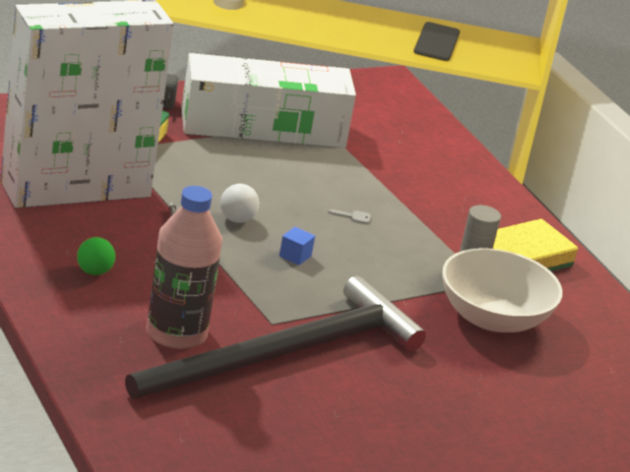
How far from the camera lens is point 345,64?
4.345 metres

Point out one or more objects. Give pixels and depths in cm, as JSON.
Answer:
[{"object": "key", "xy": [354, 215], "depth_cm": 223.8}, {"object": "box", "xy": [267, 100], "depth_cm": 233.7}]

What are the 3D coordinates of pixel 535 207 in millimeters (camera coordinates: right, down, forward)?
(266, -34, 2332)

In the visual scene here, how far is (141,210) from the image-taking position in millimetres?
2181

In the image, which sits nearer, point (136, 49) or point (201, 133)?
point (136, 49)

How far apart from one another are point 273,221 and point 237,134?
0.194m

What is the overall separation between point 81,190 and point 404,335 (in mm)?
418

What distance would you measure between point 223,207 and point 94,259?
0.200 metres

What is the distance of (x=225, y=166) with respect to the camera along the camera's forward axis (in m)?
2.295

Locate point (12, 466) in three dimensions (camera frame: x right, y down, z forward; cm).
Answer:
(-46.6, 35.5, 296.1)

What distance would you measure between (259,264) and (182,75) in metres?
2.097

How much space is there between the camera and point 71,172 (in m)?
2.148

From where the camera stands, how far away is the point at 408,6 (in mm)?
4673

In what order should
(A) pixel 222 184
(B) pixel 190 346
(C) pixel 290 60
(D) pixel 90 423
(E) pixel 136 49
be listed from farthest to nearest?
(C) pixel 290 60
(A) pixel 222 184
(E) pixel 136 49
(B) pixel 190 346
(D) pixel 90 423

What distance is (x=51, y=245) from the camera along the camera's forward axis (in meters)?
2.090

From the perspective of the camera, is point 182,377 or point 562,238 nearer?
point 182,377

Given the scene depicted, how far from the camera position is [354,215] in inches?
88.11

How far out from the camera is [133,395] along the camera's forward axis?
73.68 inches
